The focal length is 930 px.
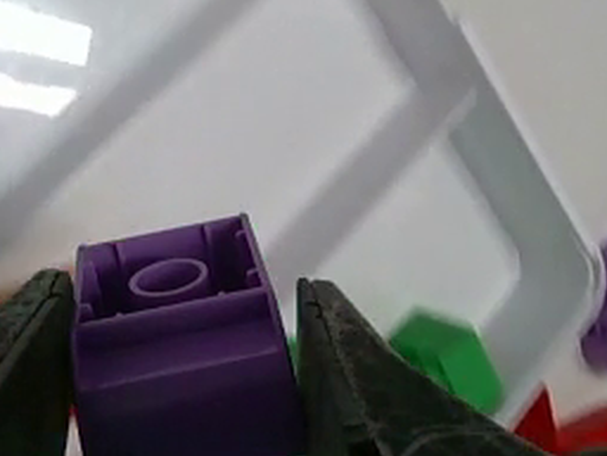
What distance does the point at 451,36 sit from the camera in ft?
1.046

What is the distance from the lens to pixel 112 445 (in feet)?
0.428

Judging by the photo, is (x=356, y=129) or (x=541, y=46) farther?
(x=541, y=46)

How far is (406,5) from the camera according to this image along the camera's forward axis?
12.73 inches

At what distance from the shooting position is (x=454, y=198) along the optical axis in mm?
375

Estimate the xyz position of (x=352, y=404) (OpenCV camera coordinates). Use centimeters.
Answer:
(0.5, 1.7, 9.3)

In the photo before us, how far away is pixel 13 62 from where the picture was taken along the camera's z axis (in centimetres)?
26.5

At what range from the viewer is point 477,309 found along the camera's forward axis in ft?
1.291

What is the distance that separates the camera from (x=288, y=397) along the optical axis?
0.133 metres

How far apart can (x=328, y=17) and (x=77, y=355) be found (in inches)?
8.62

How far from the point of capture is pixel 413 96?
1.159 feet

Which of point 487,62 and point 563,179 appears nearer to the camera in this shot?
point 487,62

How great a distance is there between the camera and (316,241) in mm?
339

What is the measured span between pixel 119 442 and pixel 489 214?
27.9 cm

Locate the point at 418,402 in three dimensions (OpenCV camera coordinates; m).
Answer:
(0.011, 0.017, 0.094)

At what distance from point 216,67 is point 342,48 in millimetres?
52

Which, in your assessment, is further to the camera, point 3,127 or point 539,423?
point 539,423

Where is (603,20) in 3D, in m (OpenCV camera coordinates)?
(0.132, -0.092, 0.419)

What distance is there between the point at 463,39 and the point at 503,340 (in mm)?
132

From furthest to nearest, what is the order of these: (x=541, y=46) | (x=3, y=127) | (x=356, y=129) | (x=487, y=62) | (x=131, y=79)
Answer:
(x=541, y=46), (x=356, y=129), (x=487, y=62), (x=131, y=79), (x=3, y=127)

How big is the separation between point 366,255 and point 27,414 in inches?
10.11

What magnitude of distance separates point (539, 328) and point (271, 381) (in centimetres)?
26.7

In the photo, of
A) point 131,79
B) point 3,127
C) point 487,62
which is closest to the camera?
point 3,127
